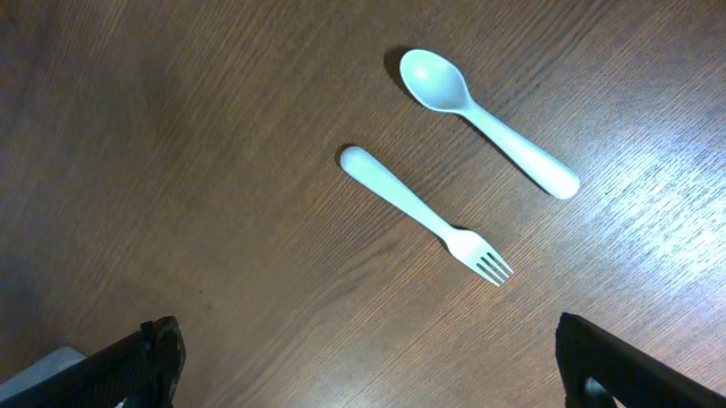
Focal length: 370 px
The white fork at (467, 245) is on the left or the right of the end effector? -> Right
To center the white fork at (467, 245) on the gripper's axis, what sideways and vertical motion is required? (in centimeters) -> Right 8.5 cm, down 8.1 cm
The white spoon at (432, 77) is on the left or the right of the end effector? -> Right
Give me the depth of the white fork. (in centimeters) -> 29.2 cm
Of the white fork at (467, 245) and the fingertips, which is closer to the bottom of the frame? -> The fingertips
